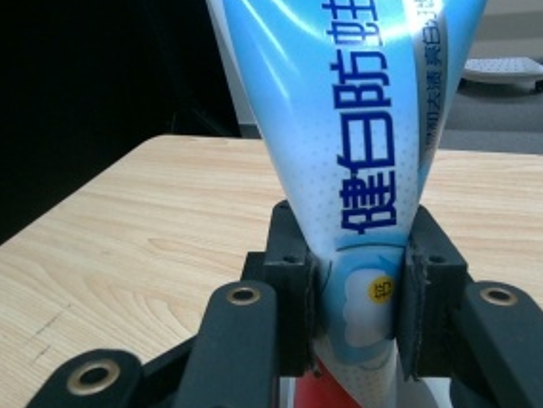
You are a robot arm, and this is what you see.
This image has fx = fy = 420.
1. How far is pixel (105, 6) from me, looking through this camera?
122.4 cm
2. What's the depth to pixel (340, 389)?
8.9 cm
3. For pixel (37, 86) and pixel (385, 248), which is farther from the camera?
pixel (37, 86)
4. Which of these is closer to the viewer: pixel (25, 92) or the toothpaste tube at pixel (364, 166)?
the toothpaste tube at pixel (364, 166)
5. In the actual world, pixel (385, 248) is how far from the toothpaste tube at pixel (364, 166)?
1.7 cm
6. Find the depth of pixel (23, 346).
30.7 cm
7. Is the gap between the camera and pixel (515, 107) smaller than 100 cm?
no
